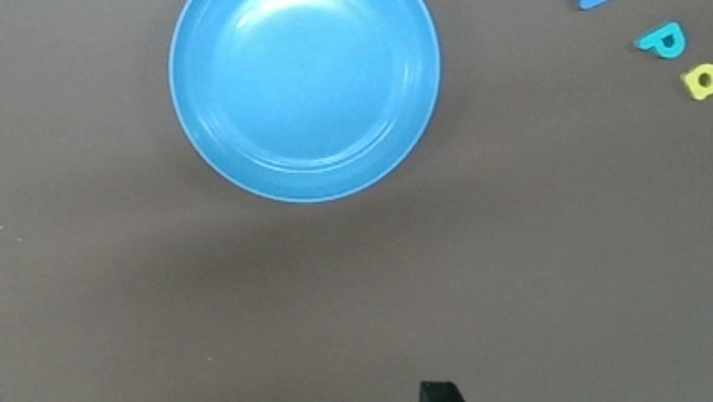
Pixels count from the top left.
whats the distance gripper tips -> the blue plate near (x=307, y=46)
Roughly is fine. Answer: The blue plate near (x=307, y=46) is 39 centimeters away.
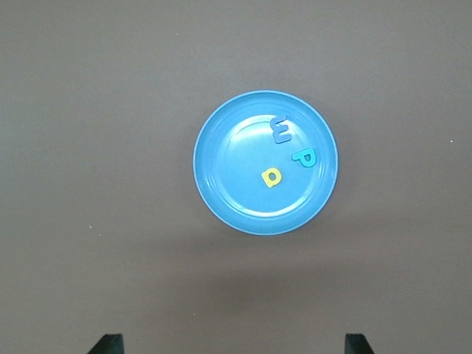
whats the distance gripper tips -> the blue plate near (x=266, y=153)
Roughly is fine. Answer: The blue plate near (x=266, y=153) is 39 centimeters away.
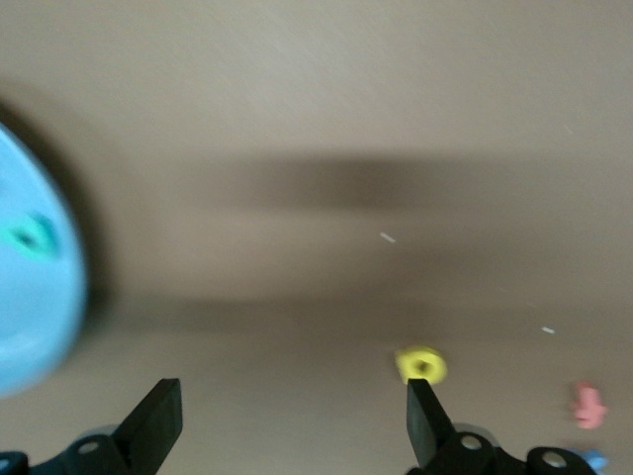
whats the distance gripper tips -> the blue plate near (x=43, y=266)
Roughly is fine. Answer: The blue plate near (x=43, y=266) is 18 centimeters away.
